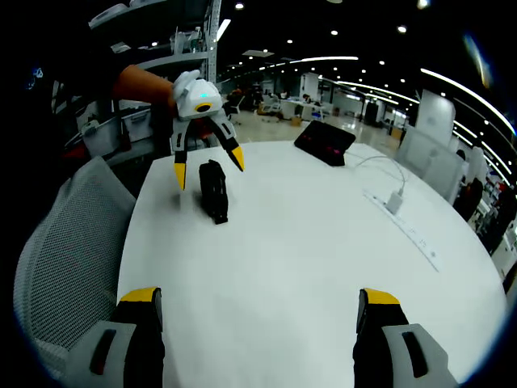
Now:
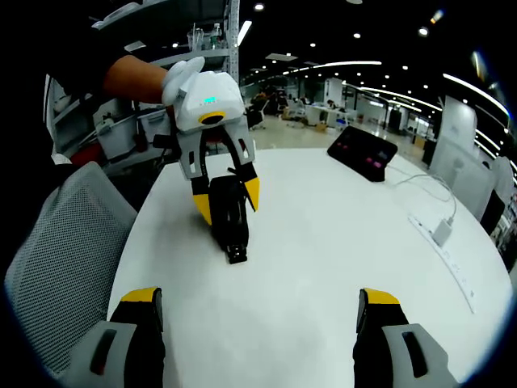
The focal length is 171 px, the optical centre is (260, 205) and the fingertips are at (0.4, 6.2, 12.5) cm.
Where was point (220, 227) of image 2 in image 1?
[207, 198]
